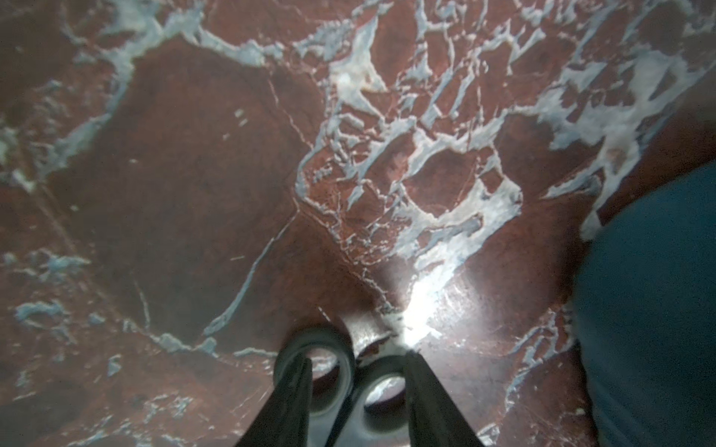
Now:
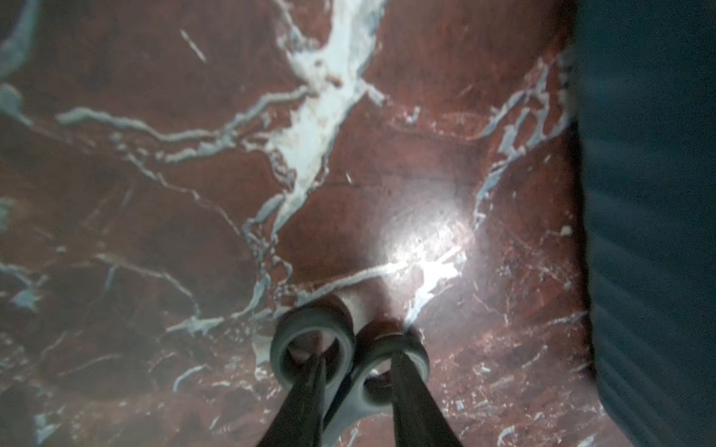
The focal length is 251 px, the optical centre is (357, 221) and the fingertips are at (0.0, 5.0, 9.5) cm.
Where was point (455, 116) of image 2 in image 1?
[490, 342]
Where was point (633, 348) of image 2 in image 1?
out of view
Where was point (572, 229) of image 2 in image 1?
[585, 410]
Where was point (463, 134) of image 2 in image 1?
[496, 353]
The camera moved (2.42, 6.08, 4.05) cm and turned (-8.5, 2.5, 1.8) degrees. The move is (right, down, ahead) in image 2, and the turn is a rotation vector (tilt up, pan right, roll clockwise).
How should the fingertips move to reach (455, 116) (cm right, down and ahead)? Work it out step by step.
Match in image 1: (490, 342)
Lens distortion: small, but non-square pixels can throw off triangulation
Depth by eye ≈ 7.6 cm
Right of the camera ≈ 3.0 cm
Down from the camera ≈ -3.0 cm
From the fingertips = (right, down, depth) - fingertips = (3.0, -3.0, 7.6) - (0.0, 5.0, 9.5) = (3.0, -8.0, -1.9) cm
Would closing now pinch that exact spot? no
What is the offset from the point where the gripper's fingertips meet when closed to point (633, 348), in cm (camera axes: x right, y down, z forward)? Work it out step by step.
Match in image 1: out of view, so can't triangulate
Depth by eye ≈ 8.7 cm
Right of the camera ≈ 9.6 cm
Down from the camera ≈ 4.1 cm
From the fingertips = (right, down, depth) - fingertips = (9.6, 4.1, 8.7) - (0.0, 5.0, 9.5) = (9.6, -0.9, -0.8) cm
Would closing now pinch that exact spot? no
